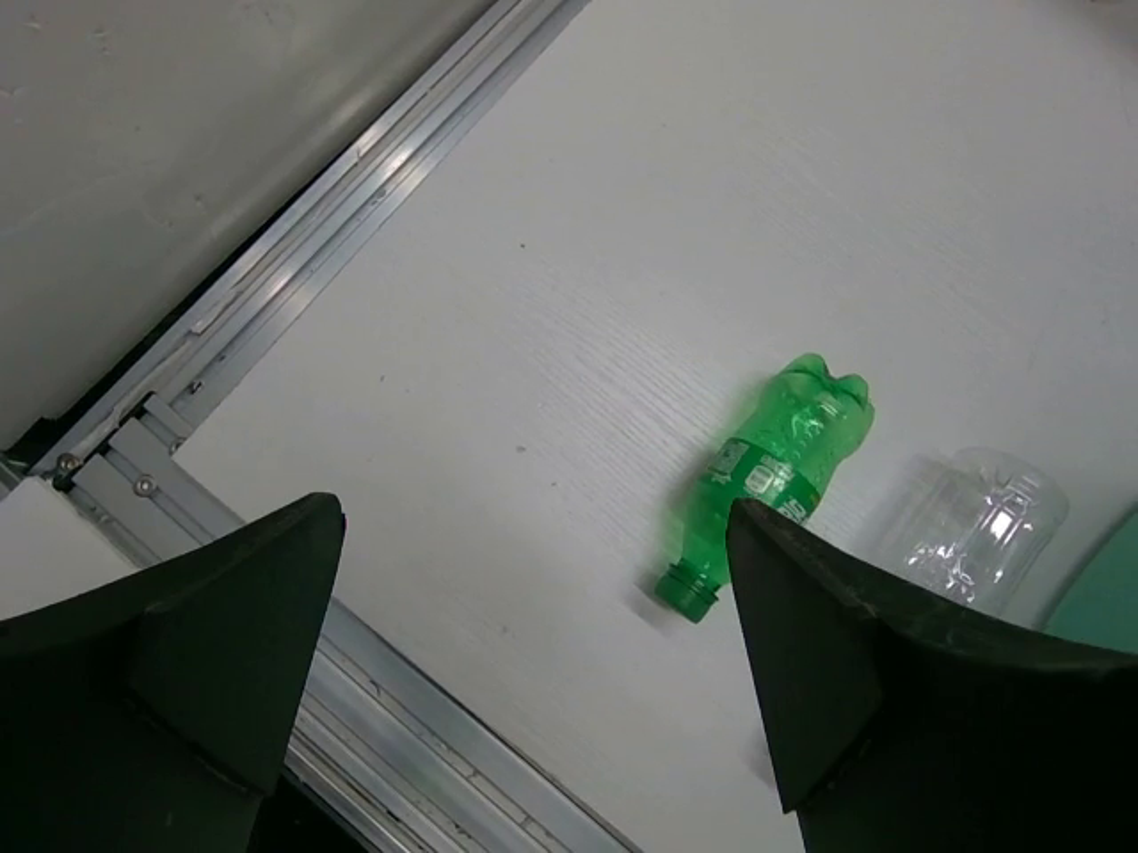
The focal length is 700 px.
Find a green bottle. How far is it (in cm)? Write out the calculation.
Position in the image: (811, 418)
Edge pixels: (718, 457), (804, 519)
Size in the image = sqrt((804 - 718)^2 + (519 - 457)^2) = 106 px
Physical size ≈ 5.5 cm
Depth = focal length * physical size / size in the image = 700 * 5.5 / 106 = 36.3 cm
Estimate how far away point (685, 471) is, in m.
0.415
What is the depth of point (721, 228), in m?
0.438
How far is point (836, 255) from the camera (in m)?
0.440
